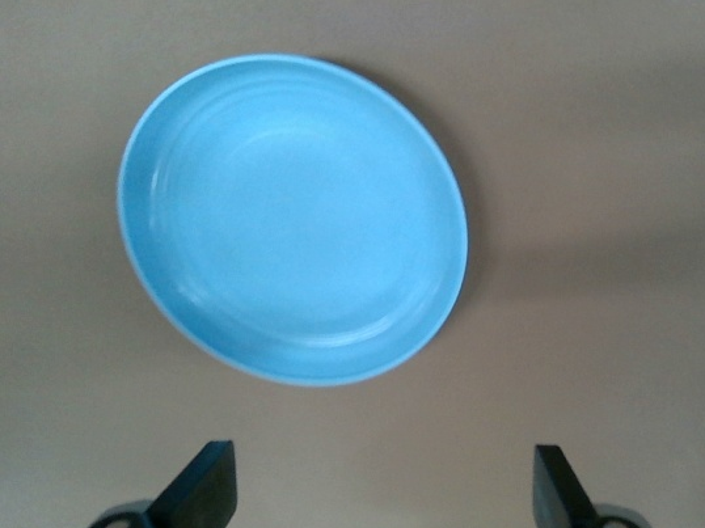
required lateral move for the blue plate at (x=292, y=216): left
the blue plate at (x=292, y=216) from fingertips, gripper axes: left by 6.5 cm, then up by 7.6 cm, then forward by 14.8 cm
